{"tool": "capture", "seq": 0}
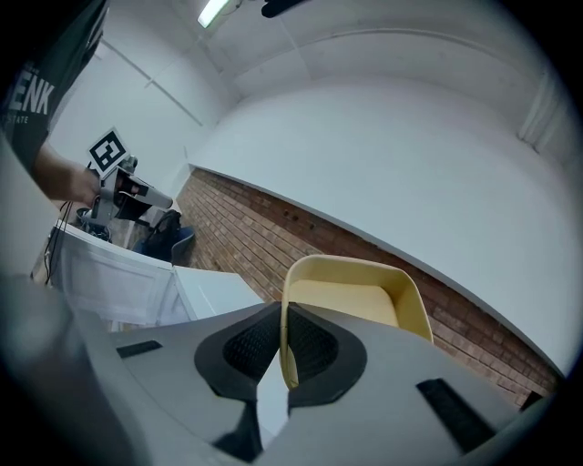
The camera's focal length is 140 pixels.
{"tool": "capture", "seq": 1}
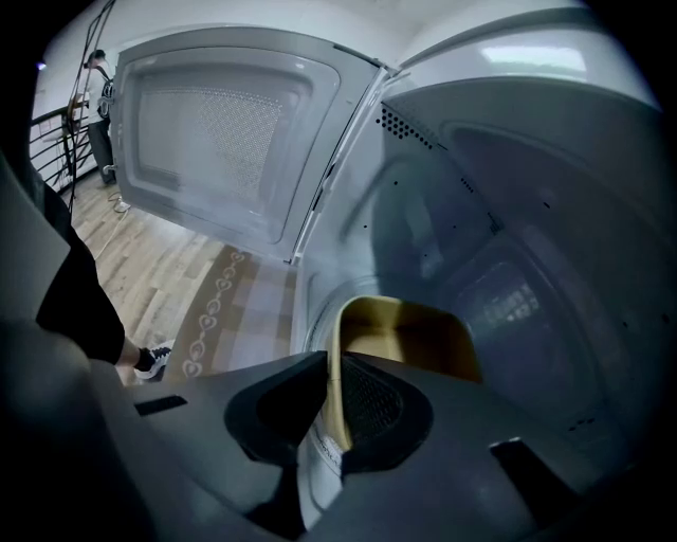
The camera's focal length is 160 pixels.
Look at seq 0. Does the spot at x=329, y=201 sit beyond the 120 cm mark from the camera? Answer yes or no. No
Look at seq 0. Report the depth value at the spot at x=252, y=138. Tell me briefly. 114.8 cm.
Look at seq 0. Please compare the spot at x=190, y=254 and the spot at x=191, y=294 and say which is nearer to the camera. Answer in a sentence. The spot at x=191, y=294 is nearer the lens.
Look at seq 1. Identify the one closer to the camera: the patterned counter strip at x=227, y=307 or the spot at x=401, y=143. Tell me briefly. the spot at x=401, y=143
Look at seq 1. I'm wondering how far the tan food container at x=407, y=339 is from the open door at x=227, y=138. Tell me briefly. roughly 26.9 cm
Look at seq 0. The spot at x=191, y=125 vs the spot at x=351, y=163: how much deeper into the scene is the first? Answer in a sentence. It's 119.4 cm deeper.
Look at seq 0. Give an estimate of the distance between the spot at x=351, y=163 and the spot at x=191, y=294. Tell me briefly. Estimated: 81.6 cm.
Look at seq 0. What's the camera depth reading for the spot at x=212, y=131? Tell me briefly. 207.7 cm from the camera.
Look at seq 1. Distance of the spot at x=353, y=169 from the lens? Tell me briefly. 13.3 cm or so.
